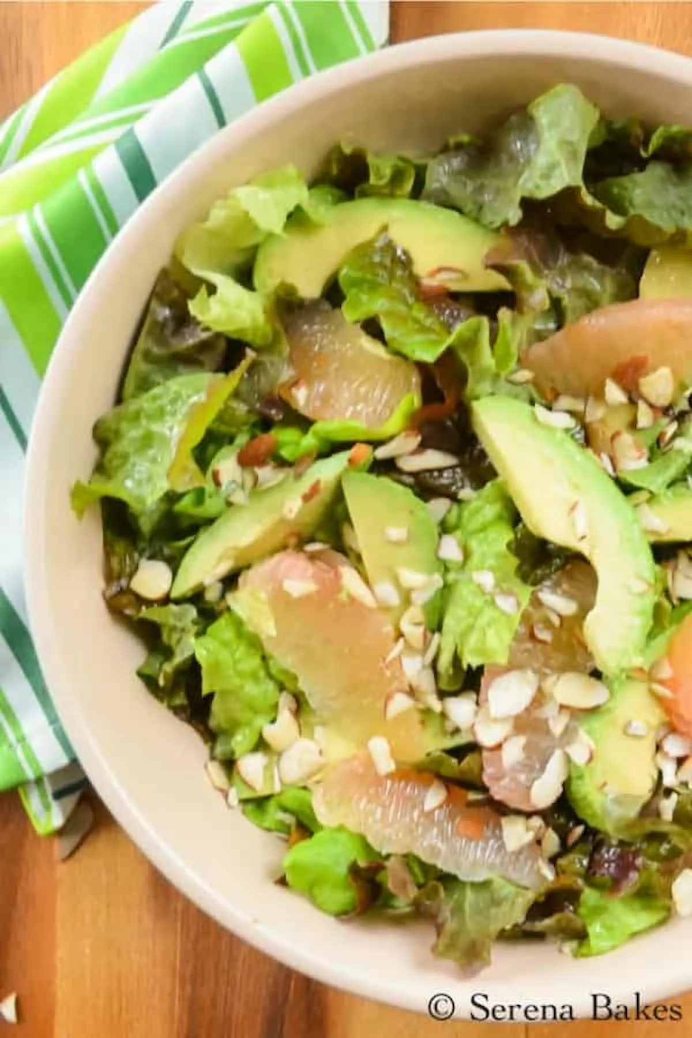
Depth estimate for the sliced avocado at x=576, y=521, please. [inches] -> 21.5
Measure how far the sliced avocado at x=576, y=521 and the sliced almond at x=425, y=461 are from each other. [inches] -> 1.9
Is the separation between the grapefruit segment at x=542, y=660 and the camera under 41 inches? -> Yep.
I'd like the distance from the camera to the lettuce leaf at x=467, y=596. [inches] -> 21.9
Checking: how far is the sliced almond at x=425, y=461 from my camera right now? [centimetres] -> 56.5
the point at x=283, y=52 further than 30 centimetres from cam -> Yep.
